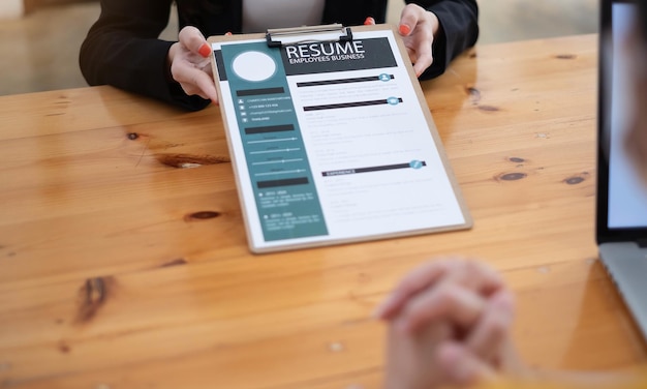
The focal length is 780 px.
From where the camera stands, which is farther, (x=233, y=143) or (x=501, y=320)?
(x=233, y=143)

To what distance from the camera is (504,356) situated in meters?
0.56

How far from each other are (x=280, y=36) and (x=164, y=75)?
18 centimetres

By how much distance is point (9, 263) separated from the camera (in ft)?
2.60

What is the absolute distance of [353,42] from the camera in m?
1.00

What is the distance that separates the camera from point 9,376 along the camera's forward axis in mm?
658

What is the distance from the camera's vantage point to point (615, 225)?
76cm

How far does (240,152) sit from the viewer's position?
0.88 m

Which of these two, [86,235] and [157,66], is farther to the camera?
[157,66]

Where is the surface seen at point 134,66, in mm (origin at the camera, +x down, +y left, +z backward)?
(-178, 262, -1084)

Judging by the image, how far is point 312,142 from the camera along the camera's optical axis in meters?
0.89

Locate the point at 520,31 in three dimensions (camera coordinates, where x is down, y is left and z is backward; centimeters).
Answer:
(-51, -62, -244)

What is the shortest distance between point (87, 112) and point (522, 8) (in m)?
1.88

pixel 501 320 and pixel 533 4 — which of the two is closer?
pixel 501 320

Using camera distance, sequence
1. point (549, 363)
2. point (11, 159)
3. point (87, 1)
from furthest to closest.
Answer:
point (87, 1), point (11, 159), point (549, 363)

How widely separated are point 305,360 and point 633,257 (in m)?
0.34

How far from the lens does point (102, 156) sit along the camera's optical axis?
964mm

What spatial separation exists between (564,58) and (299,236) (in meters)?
0.61

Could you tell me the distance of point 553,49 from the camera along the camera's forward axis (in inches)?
48.3

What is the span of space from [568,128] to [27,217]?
68 cm

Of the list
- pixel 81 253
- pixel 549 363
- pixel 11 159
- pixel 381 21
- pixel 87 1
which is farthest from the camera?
pixel 87 1

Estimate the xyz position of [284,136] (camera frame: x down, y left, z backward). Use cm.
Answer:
(-7, 4, -90)

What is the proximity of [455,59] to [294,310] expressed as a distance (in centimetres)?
62
